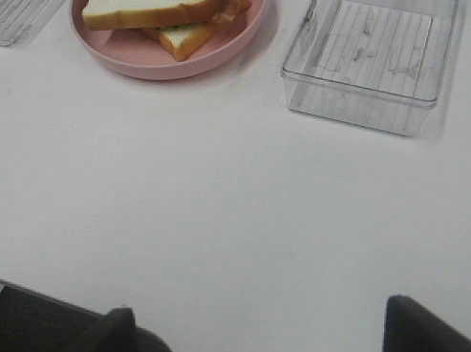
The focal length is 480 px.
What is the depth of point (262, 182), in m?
0.406
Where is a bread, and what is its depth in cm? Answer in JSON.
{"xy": [102, 14], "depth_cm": 45.5}
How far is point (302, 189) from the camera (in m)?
0.402
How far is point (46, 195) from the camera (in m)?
0.408
